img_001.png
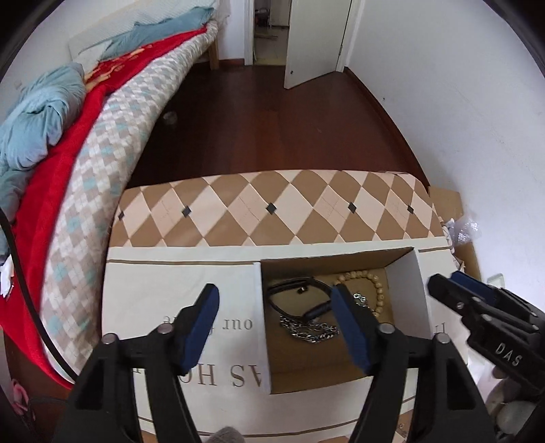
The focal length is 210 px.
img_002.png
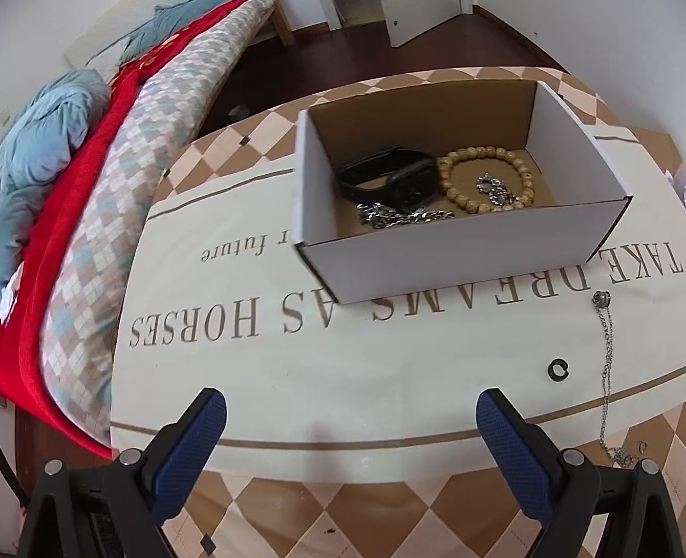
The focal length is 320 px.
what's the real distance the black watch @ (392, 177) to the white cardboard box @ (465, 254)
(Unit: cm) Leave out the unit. 7.4
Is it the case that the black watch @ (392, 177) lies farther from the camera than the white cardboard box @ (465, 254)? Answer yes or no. yes
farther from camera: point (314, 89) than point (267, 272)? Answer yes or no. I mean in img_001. yes
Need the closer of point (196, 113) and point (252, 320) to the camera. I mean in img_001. point (252, 320)
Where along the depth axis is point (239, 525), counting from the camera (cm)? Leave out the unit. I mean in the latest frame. 14.8
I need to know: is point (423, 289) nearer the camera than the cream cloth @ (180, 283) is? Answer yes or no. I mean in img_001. yes
